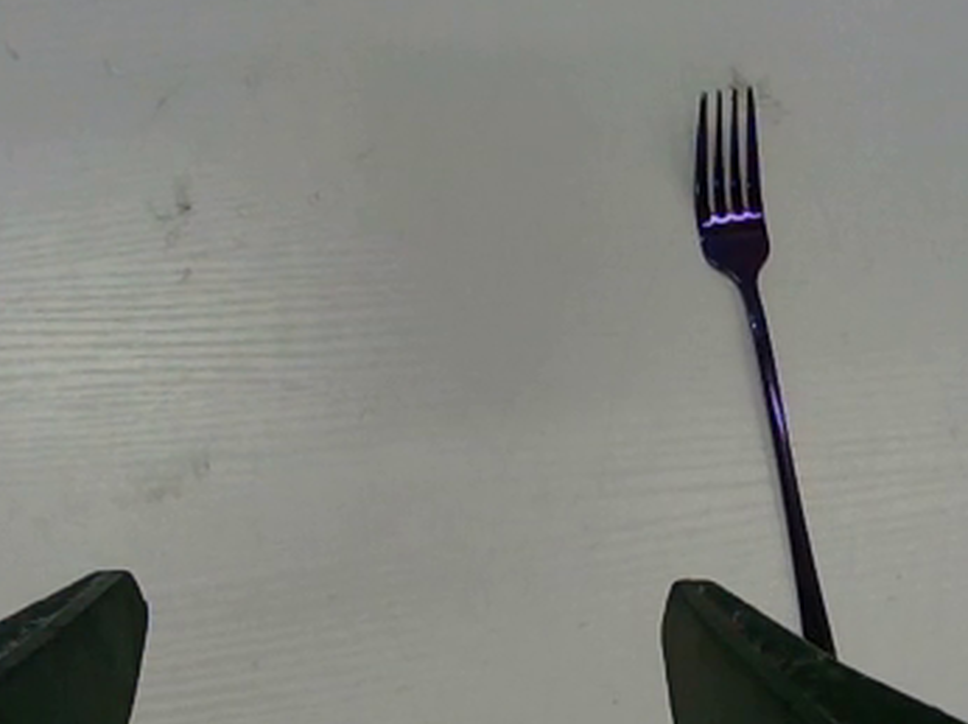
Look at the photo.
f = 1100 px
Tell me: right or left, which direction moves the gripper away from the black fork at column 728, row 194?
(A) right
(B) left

B

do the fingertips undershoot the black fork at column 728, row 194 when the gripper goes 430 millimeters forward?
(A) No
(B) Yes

A

